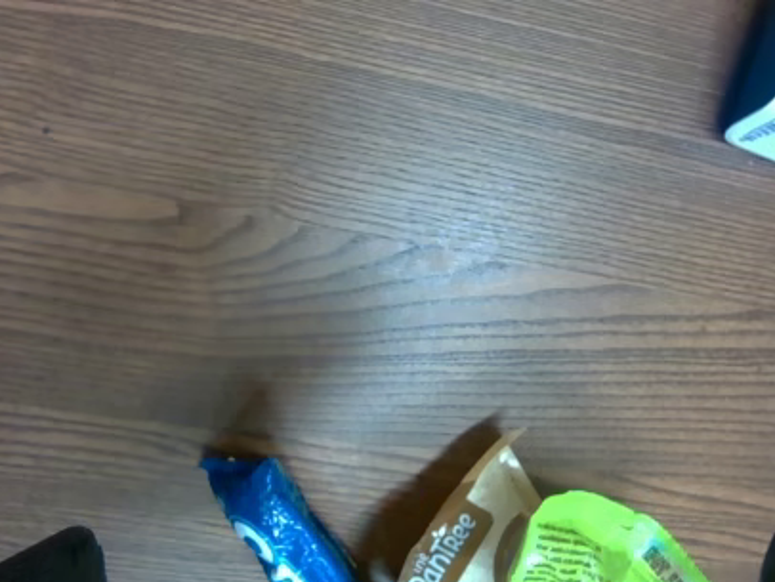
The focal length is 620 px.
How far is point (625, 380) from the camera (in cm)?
39.3
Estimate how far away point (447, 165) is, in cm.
35.8
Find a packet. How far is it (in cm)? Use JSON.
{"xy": [302, 560], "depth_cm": 32.7}
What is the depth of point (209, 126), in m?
0.33
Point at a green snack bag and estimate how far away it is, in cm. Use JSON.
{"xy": [607, 581], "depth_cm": 31.1}
